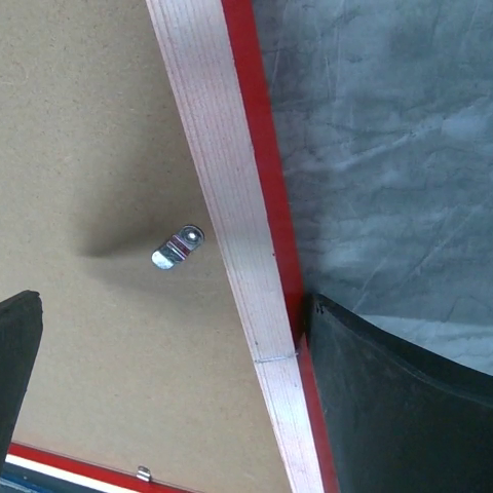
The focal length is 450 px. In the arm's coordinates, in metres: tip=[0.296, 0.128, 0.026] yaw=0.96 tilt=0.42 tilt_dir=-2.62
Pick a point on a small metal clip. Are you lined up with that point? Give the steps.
Small metal clip: at (187, 240)
Spot straight below the gripper: (184, 277)
Offset right in the image ~ 0.002 m
Offset up in the image ~ 0.017 m
Image right, in the arm's axes = (cos(yaw), sin(yaw)) = (cos(0.96), sin(0.96)) = (0.574, 0.819)
Image up, in the arm's axes = (-sin(yaw), cos(yaw)) = (-0.819, 0.574)
Move = offset right * image right + offset up * image up = 0.002 * (0.574, 0.819) + 0.017 * (-0.819, 0.574) = (-0.013, 0.011) m
New position = tip + move = (0.296, 0.128) + (-0.013, 0.011) = (0.283, 0.139) m
Length of the move = sqrt((-0.013)**2 + 0.011**2) = 0.017 m
Lined up (within 0.02 m)? 0.017 < 0.02, so yes
